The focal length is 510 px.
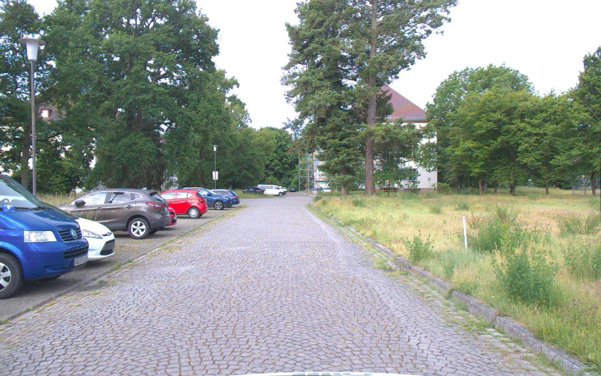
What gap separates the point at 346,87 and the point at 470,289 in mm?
45562

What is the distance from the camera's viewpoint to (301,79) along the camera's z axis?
49.6 meters

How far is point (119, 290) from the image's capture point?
8.29 meters

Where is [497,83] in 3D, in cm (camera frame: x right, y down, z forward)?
(2537, -1283, 6682)

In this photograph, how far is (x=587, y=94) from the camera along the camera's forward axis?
37.4m

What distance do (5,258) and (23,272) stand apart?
0.32 meters

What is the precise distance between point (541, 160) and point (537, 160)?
15.8 inches

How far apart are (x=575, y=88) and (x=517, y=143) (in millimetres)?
13641

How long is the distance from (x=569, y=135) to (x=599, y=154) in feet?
18.0

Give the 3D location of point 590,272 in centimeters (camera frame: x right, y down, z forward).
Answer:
(412, 121, 732)

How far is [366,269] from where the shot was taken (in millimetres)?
10091

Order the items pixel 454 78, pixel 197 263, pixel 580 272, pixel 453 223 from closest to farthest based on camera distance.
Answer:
pixel 580 272 < pixel 197 263 < pixel 453 223 < pixel 454 78

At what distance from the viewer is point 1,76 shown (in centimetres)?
4786

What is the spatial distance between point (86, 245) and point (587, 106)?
130 feet

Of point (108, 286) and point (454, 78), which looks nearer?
point (108, 286)

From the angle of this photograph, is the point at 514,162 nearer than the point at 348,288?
No

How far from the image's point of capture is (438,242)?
481 inches

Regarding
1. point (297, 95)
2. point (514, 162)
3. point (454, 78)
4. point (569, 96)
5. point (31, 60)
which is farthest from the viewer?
point (454, 78)

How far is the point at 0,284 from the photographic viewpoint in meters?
7.63

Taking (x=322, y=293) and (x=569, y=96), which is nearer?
(x=322, y=293)

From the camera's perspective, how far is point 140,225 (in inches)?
656

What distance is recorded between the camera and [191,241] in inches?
618

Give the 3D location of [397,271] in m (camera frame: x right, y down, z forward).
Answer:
(1.76, 1.57, 9.63)
